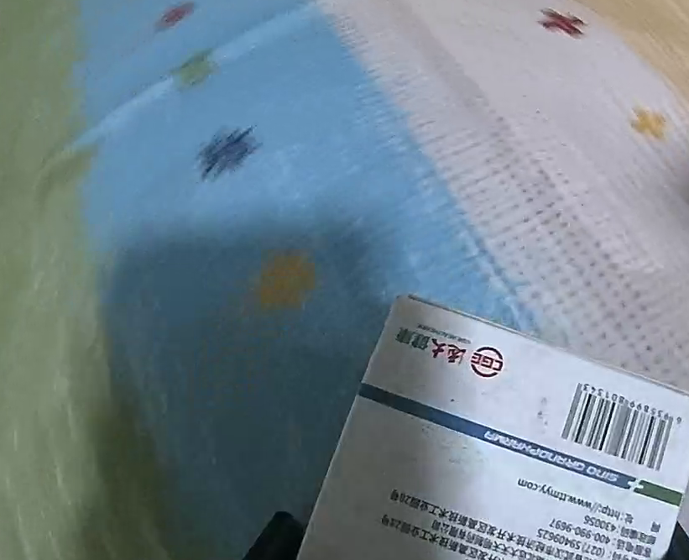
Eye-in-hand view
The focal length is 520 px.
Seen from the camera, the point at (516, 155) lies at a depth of 17.2cm.
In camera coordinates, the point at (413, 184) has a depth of 17.2cm.
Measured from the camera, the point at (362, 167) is 17.8cm away.
